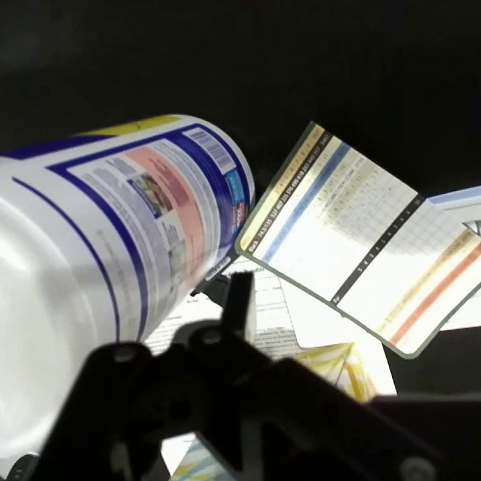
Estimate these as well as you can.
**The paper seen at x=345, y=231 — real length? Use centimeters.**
15.5 cm

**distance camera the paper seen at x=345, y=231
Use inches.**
13.2 in

